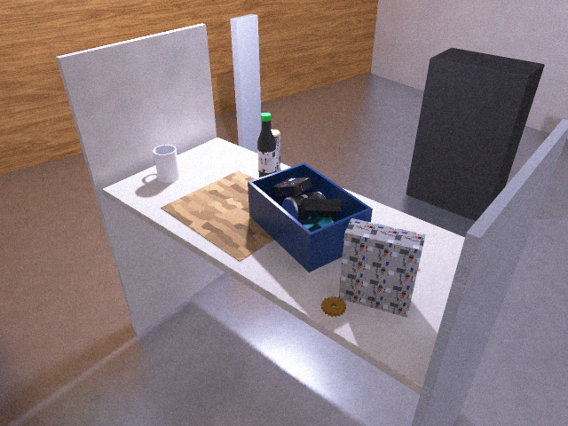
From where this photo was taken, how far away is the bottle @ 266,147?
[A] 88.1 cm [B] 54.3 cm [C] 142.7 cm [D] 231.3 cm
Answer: C
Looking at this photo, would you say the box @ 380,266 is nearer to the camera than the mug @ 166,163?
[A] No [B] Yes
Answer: B
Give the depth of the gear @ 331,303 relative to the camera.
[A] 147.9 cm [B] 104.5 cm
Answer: B
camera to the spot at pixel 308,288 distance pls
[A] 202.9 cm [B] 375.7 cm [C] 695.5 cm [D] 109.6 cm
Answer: D
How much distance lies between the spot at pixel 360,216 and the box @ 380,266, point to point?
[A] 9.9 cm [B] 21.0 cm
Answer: B
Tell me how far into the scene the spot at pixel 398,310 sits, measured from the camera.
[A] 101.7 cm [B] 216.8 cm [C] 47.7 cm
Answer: A
